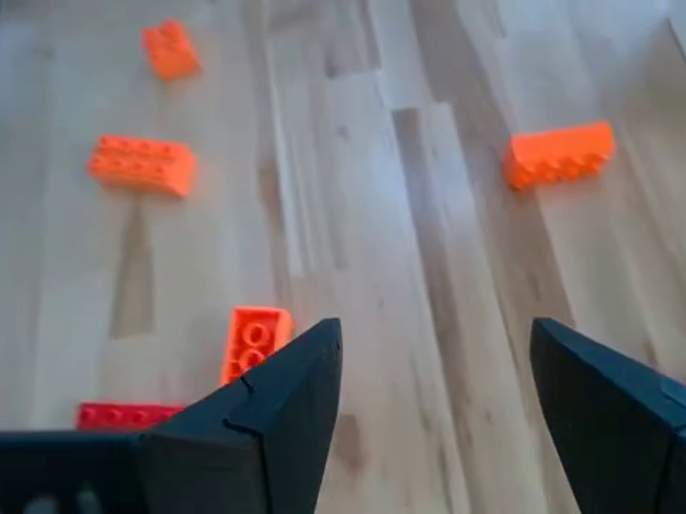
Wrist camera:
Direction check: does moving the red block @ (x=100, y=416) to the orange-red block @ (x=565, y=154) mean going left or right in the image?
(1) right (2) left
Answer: 1
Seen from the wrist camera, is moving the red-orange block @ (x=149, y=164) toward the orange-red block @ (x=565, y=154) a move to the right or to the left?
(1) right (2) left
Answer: 1
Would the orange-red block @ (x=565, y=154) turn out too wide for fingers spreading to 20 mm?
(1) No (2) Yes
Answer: 2
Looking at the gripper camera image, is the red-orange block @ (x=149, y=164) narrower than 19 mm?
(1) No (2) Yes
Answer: 1
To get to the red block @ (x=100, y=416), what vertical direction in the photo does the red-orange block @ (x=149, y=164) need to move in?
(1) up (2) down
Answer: 2
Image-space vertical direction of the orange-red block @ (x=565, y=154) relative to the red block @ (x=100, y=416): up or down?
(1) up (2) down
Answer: 1
